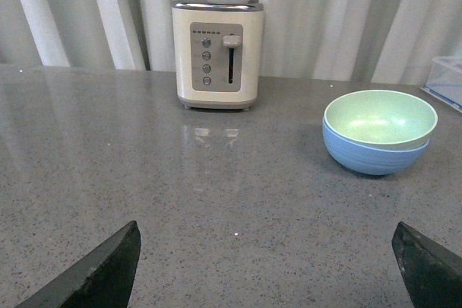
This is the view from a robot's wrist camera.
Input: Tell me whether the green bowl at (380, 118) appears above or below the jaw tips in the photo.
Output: above
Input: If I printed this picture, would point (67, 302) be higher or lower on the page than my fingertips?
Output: lower
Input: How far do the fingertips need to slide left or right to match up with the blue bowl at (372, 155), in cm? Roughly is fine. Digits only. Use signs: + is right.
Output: 16
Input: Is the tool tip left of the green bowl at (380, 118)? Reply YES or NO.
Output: YES
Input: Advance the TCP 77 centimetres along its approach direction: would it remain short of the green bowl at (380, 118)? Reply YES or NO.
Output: NO
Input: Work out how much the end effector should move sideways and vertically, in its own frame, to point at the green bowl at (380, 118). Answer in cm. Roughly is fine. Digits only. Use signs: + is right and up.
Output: (21, -9)
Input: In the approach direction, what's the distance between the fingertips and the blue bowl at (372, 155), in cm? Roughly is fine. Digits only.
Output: 25
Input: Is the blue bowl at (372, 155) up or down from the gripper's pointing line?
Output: down
